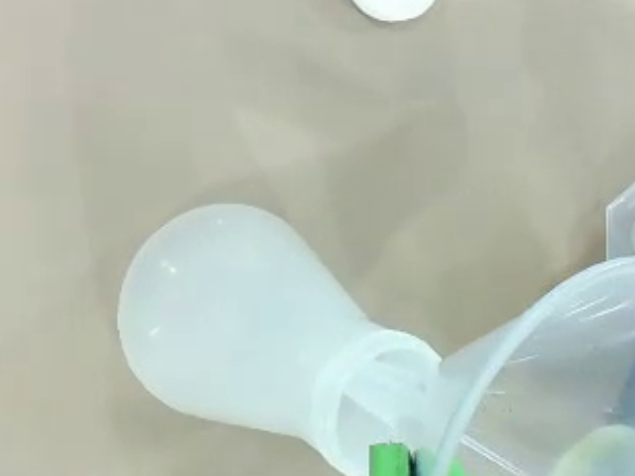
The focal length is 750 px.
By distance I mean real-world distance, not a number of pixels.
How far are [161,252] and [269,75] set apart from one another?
0.102 m

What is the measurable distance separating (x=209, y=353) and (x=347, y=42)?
188mm

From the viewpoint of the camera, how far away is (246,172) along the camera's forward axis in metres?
0.369

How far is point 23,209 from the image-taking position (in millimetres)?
323

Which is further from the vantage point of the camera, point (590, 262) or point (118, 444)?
point (590, 262)

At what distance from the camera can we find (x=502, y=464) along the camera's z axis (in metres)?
0.174

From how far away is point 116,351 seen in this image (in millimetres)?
348

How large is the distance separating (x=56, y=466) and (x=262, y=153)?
185 mm

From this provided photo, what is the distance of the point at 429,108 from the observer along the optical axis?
0.411 m

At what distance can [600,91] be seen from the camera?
0.471 metres

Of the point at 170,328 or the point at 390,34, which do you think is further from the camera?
the point at 390,34

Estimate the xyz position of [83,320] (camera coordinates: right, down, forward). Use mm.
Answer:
(-111, 37, 340)

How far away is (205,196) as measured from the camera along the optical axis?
361 mm

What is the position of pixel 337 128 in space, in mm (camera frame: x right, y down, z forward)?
(10, -57, 388)

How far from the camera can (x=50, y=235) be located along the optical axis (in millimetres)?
329

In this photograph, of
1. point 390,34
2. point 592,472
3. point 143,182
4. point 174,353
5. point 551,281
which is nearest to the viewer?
point 592,472

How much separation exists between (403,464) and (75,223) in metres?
0.242

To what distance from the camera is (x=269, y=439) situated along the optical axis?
390 mm

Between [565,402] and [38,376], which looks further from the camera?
[38,376]

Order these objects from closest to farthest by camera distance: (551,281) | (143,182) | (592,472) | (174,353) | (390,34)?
(592,472)
(174,353)
(143,182)
(390,34)
(551,281)

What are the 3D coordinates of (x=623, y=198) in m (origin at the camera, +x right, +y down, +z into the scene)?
(0.208, -0.030, 0.481)

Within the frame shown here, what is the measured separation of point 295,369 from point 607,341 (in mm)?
104

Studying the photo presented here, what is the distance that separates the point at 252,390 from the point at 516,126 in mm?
264
